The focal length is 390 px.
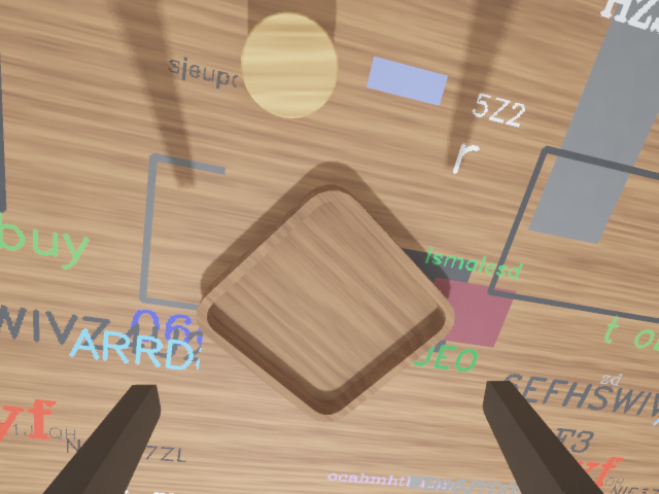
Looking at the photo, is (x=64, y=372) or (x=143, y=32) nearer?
(x=143, y=32)

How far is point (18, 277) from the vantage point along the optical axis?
7.28 inches

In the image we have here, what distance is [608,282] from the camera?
0.716 ft

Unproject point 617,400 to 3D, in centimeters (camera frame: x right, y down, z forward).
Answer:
(18.3, 9.8, 24.9)

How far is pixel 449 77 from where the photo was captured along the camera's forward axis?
0.174m

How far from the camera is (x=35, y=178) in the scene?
171 mm

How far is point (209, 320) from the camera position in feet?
0.622

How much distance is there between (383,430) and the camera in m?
0.239

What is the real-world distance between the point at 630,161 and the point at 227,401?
0.246 m

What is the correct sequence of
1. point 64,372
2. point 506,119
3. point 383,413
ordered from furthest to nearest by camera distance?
point 383,413, point 64,372, point 506,119

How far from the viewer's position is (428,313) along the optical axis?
0.210 meters

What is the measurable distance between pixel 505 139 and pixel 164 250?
17.0cm

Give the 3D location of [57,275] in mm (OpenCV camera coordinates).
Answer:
(-130, 13, 186)

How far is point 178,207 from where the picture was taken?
0.594ft

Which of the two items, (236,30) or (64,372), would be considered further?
(64,372)

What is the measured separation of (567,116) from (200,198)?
0.578 feet

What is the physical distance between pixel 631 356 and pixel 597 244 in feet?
0.276
